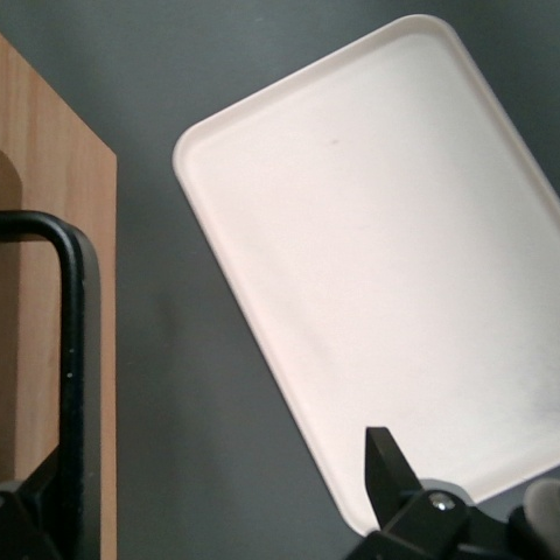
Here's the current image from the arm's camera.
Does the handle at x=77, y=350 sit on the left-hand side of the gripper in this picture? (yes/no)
yes
